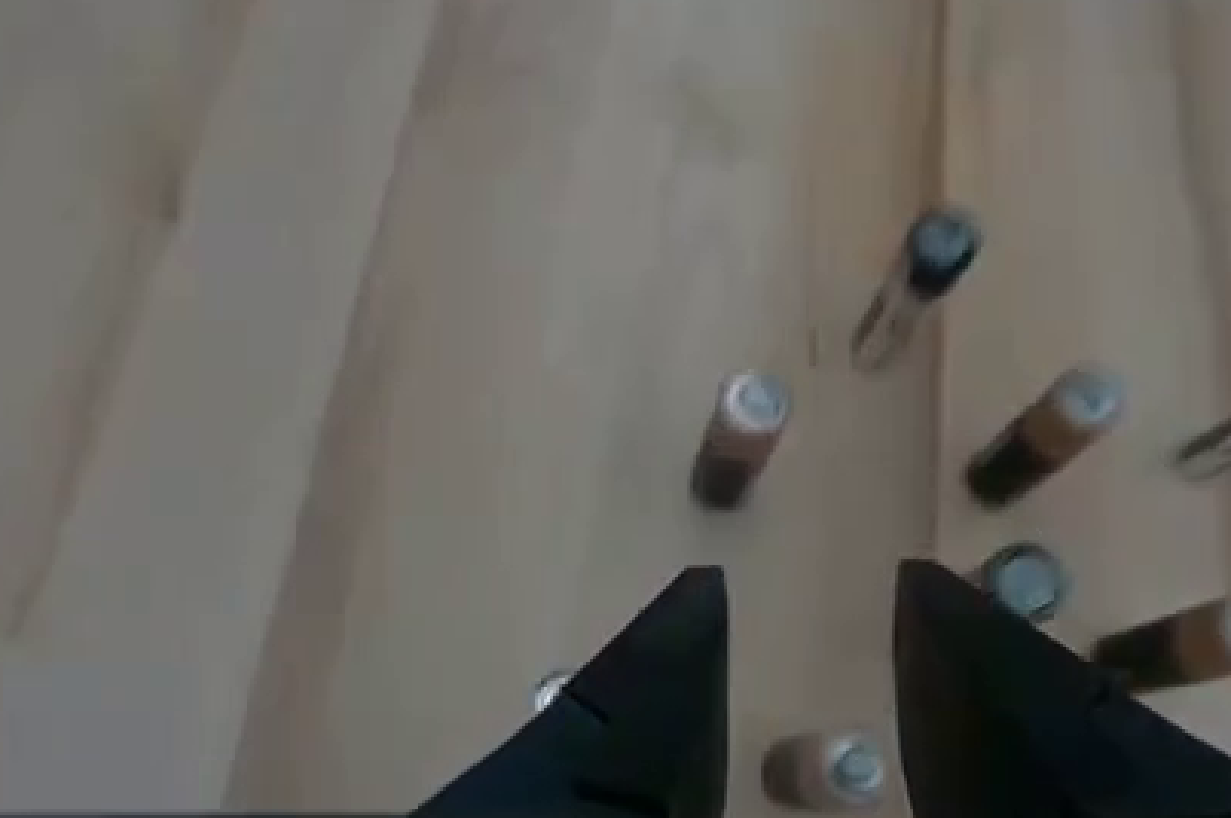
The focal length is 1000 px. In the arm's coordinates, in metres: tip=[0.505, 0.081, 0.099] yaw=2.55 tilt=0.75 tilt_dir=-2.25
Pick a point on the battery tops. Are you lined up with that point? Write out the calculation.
Battery tops: at (746, 437)
Spot straight below the gripper: (704, 716)
Offset right in the picture ≈ 0.003 m
Offset up in the picture ≈ 0.043 m
Picture right, in the arm's axes = (cos(yaw), sin(yaw)) = (cos(2.55), sin(2.55)) = (-0.830, 0.558)
Picture up, in the arm's axes = (-sin(yaw), cos(yaw)) = (-0.558, -0.830)
Move = offset right × picture right + offset up × picture up = 0.003 × (-0.830, 0.558) + 0.043 × (-0.558, -0.830) = (-0.026, -0.034) m
New position = tip + move = (0.505, 0.081) + (-0.026, -0.034) = (0.479, 0.047) m
Distance to move = √((-0.026)² + (-0.034)²) = 0.043 m
Lined up (within 0.02 m)? 0.043 ≥ 0.02, so no
